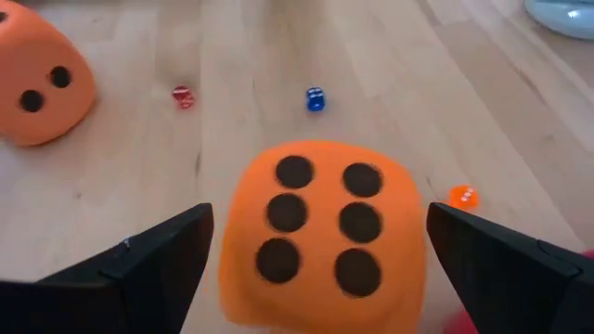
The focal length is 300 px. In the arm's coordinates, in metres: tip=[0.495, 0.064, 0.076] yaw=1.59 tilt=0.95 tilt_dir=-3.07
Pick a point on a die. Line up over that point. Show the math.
Die: pixel (46, 80)
Spot straight below the gripper: (324, 223)
Gap right in the picture ≈ -0.201 m
Gap up in the picture ≈ 0.130 m
Picture right, in the arm's axes = (cos(yaw), sin(yaw)) = (cos(1.59), sin(1.59)) = (-0.019, 1.000)
Picture up, in the arm's axes = (-sin(yaw), cos(yaw)) = (-1.000, -0.019)
Move = gap right · picture right + gap up · picture up = -0.201 · (-0.019, 1.000) + 0.130 · (-1.000, -0.019) = (-0.126, -0.203) m
Target = tip + move = (0.495, 0.064) + (-0.126, -0.203) = (0.369, -0.139) m
Distance to move = √((-0.126)² + (-0.203)²) = 0.239 m
Lined up already (within 0.02 m)? 0.239 ≥ 0.02, so no
